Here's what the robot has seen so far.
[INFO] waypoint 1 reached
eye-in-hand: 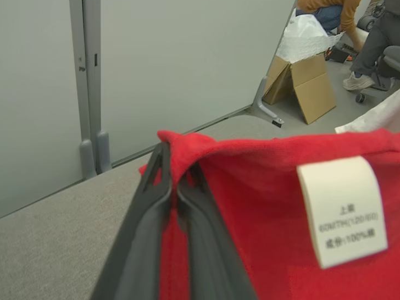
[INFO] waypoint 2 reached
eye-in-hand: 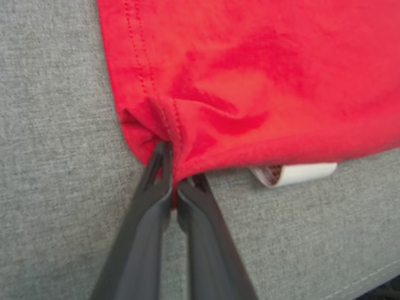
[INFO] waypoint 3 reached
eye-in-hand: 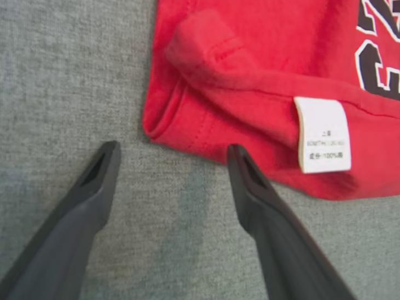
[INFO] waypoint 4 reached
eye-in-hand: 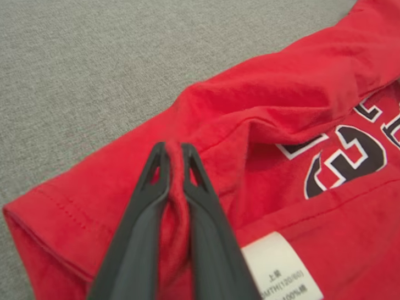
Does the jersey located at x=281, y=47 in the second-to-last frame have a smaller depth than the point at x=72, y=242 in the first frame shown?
yep
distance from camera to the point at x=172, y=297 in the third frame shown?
10.5cm
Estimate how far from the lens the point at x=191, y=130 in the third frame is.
10.4cm
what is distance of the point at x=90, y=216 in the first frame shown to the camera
41.1cm
